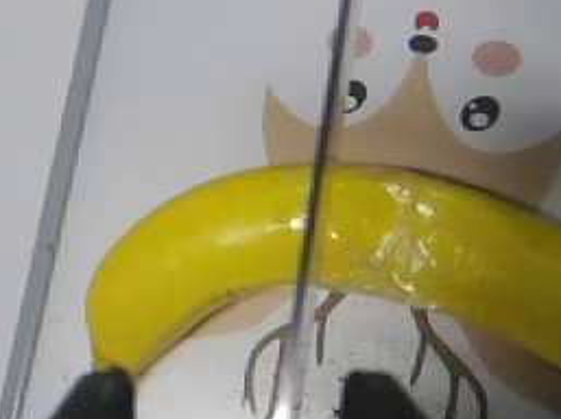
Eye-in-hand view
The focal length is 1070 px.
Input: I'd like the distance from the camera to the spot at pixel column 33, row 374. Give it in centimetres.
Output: roughly 33.2 centimetres
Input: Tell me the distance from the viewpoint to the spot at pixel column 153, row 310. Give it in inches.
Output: roughly 11.8 inches
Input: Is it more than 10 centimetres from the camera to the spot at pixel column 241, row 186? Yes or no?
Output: yes
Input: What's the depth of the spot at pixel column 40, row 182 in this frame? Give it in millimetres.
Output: roughly 345 millimetres
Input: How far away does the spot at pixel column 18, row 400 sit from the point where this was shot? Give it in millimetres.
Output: roughly 331 millimetres
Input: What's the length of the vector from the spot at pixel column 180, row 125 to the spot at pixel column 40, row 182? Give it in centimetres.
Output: roughly 5.2 centimetres
